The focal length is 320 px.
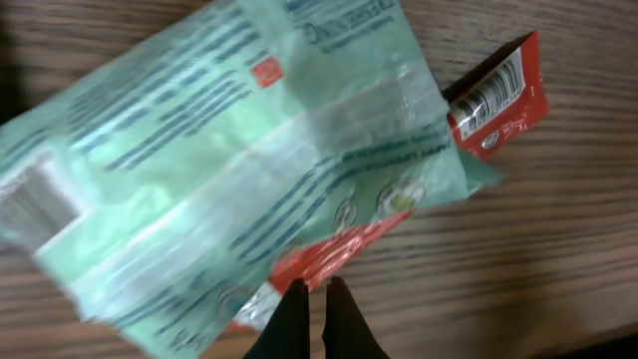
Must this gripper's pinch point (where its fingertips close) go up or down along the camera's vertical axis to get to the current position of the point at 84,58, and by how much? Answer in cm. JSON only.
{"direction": "up", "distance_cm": 6.3}

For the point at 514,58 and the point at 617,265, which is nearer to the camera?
the point at 514,58

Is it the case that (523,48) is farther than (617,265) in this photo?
No

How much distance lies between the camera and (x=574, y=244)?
0.191 m

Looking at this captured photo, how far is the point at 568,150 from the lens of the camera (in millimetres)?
147

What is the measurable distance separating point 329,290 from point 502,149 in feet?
0.325

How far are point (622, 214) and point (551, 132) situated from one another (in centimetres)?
10.4

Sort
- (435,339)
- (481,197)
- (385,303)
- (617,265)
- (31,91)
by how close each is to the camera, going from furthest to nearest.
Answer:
(617,265) > (435,339) > (385,303) > (481,197) > (31,91)

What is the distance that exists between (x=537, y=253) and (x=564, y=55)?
0.380ft

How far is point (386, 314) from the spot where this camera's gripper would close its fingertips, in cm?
9.3

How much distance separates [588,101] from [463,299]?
0.390ft

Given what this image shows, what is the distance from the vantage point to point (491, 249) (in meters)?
0.169

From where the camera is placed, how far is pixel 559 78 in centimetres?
12.4

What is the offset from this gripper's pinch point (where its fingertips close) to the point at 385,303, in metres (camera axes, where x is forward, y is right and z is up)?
(0.071, 0.035, -0.030)

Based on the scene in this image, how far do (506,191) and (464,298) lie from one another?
74 millimetres

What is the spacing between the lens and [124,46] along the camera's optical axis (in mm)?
79

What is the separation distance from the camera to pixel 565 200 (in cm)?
16.6

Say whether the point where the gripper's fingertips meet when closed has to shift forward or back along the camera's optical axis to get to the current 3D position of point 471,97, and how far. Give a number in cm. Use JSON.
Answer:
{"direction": "forward", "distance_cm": 1.7}

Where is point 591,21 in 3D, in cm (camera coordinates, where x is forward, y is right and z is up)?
(11.5, 9.8, 5.7)

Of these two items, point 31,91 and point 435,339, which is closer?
point 31,91

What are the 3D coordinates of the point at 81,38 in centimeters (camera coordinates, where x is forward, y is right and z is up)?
(7.6, -5.7, 3.4)

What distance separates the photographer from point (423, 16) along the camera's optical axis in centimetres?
9.7

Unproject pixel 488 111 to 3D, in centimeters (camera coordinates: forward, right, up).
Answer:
(11.5, 6.1, 2.5)

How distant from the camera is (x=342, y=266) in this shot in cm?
14.3

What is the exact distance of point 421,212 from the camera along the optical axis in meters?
0.139

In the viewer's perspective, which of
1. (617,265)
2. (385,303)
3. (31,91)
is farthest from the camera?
(617,265)

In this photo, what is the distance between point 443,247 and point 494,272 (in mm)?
51
